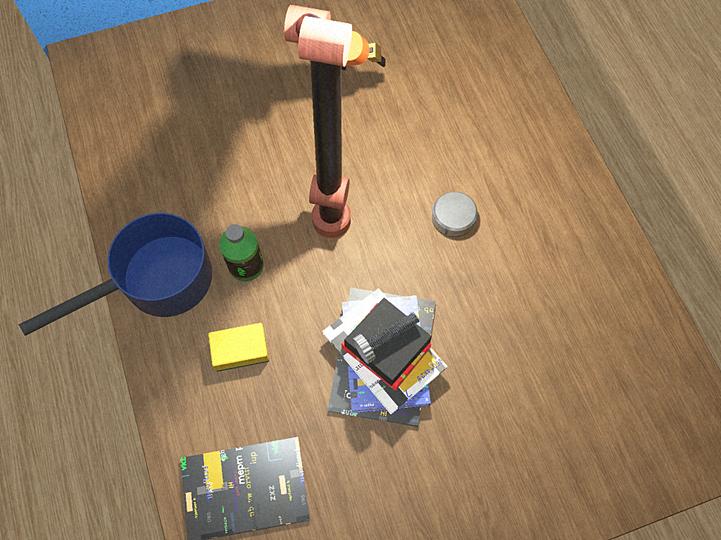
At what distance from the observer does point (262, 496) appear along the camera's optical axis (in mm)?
1247

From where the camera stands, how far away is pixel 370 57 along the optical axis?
4.443 feet

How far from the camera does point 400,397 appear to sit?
1.28 m

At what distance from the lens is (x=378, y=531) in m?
1.24

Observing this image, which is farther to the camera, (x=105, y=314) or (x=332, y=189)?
(x=105, y=314)

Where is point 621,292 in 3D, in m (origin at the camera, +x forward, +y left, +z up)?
(1.399, -0.488, -0.043)

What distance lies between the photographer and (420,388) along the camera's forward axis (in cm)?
128.5

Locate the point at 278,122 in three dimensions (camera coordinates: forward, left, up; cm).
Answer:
(154.0, 16.9, 30.4)

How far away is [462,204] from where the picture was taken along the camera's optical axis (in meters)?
1.43

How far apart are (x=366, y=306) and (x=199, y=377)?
32.4cm

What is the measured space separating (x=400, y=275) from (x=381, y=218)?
0.411 feet

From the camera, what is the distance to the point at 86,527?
207.7cm

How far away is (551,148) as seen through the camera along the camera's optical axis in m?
1.52

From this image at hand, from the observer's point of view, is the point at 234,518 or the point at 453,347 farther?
the point at 453,347

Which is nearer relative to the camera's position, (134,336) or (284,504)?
(284,504)

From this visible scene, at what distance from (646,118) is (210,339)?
191.0 cm

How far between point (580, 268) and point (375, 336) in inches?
17.74
